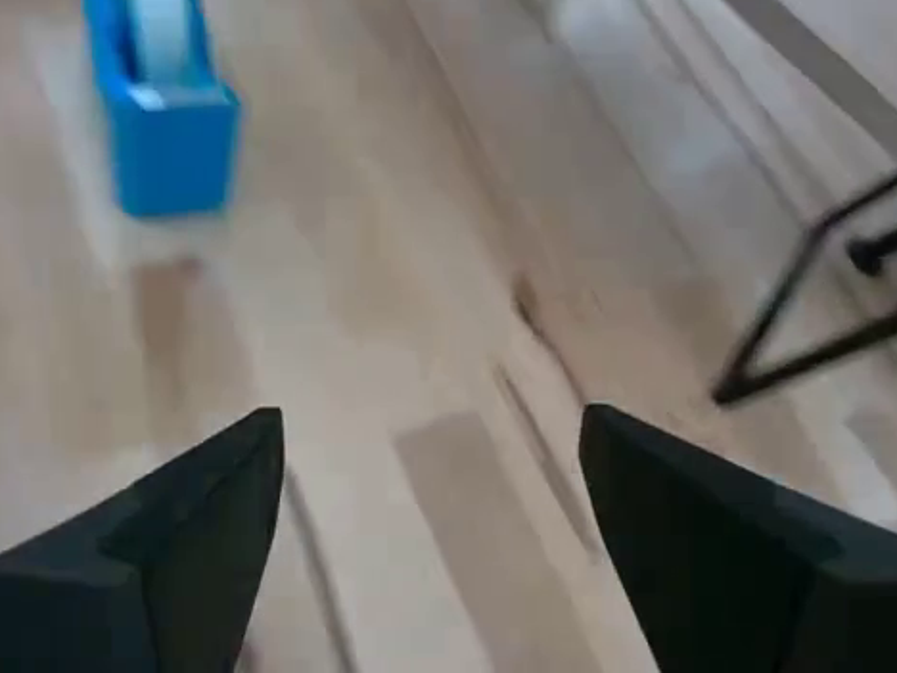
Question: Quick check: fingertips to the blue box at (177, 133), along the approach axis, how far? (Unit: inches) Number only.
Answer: 5.6

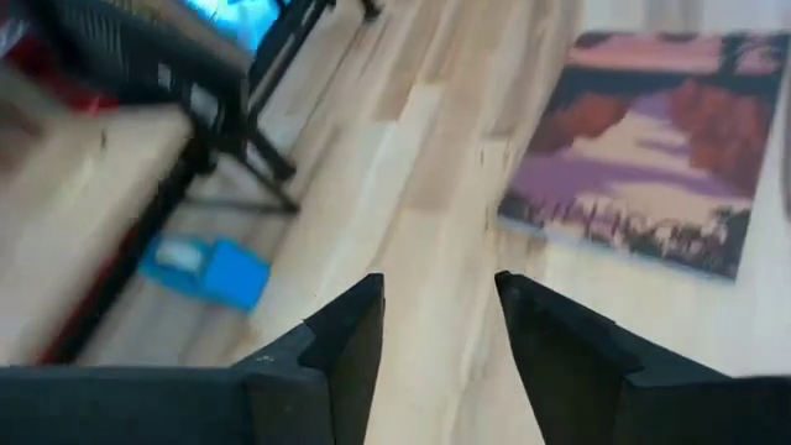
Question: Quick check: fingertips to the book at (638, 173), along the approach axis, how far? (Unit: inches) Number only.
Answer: 7.6

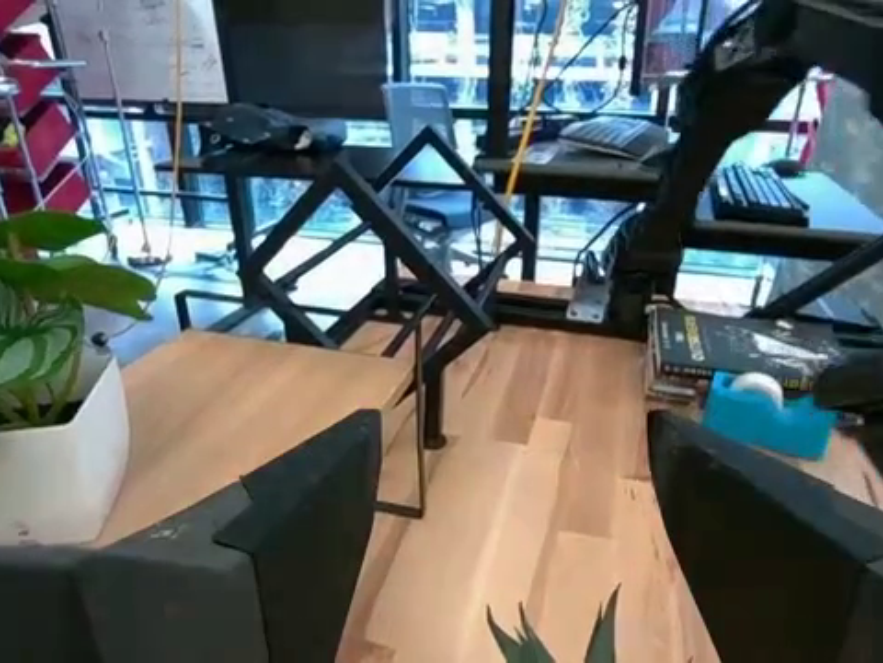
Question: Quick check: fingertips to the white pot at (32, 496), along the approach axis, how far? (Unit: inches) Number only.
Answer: 5.7

